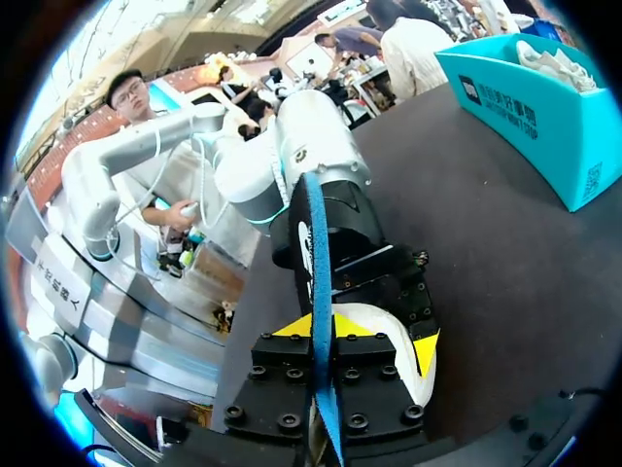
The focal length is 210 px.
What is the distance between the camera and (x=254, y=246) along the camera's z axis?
2.641 feet

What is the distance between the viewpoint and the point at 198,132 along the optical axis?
0.43 metres

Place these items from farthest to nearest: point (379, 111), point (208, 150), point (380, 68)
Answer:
point (379, 111) → point (380, 68) → point (208, 150)

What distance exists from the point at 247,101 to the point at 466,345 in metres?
2.67

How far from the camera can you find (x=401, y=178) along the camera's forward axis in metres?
0.33

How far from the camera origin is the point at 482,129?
24.5 cm

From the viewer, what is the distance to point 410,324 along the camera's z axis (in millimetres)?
138

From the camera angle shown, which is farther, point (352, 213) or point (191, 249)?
point (191, 249)

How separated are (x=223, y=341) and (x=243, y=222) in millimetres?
510

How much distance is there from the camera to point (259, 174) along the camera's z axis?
0.26 m

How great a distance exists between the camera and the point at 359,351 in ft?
0.24

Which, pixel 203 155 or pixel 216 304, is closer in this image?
pixel 203 155

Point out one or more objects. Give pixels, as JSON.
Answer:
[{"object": "insole", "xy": [314, 243]}, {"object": "shoe", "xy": [395, 335]}]

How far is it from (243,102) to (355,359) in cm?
266.1

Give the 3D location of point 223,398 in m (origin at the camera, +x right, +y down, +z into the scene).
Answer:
(-0.213, 0.334, 0.292)

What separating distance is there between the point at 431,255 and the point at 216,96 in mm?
4820

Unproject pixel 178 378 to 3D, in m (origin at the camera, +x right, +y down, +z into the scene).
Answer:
(-0.503, 0.480, 0.441)

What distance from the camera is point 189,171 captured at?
0.63 meters
